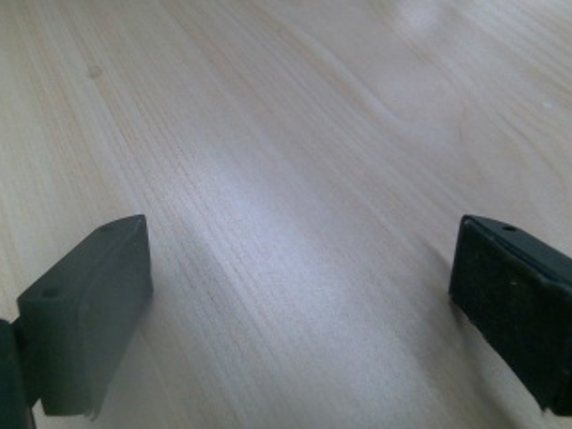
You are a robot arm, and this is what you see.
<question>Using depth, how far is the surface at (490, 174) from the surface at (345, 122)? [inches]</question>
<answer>1.9</answer>
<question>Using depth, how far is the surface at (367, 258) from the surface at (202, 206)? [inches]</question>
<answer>2.0</answer>
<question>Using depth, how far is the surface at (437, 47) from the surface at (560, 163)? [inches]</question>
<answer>2.4</answer>
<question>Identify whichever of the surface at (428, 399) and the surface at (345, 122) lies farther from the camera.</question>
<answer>surface at (345, 122)</answer>
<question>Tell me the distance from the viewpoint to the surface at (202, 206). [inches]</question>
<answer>4.5</answer>
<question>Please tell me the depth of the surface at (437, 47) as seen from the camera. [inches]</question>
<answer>6.0</answer>
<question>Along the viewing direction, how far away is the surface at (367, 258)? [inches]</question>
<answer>4.3</answer>
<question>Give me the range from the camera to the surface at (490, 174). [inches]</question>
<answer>4.9</answer>
